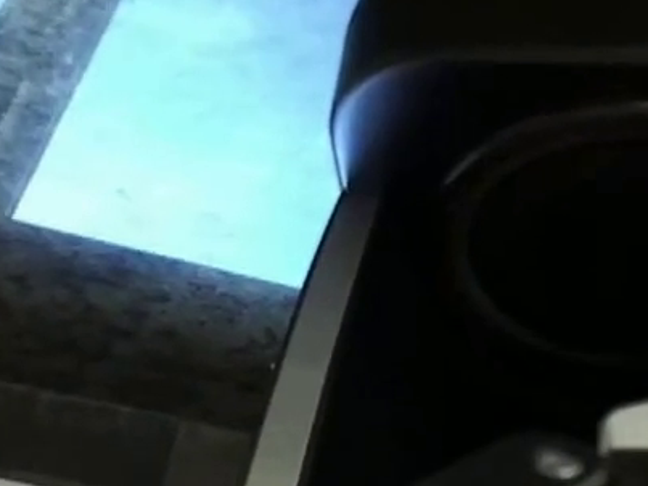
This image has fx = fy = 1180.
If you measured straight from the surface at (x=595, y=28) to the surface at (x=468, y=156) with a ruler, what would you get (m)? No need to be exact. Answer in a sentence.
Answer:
That's roughly 0.06 m.
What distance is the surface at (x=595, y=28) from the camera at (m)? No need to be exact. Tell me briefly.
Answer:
Somewhere near 0.35 m.
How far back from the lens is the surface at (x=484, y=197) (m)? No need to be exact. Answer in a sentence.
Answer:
Its depth is about 0.39 m.
